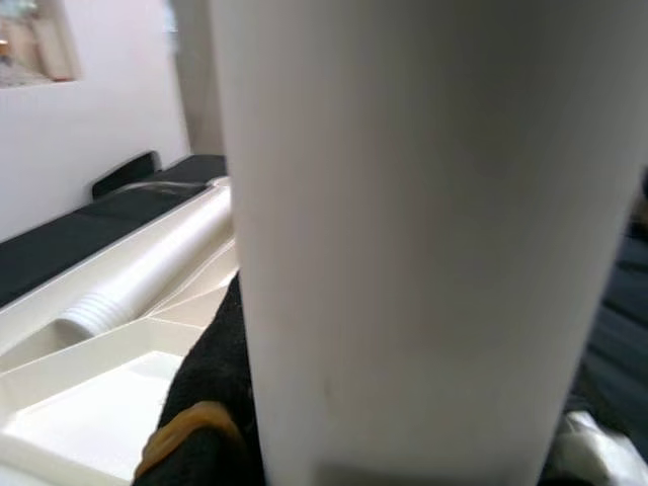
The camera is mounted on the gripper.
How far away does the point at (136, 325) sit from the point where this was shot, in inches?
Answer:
13.6 in
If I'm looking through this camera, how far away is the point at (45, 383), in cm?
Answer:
30.0 cm
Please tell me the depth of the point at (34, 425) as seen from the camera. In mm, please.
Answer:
277 mm
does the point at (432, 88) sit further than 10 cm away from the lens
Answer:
No
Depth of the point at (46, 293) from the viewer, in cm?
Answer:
38.2 cm
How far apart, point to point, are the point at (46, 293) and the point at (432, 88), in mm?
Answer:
438 mm
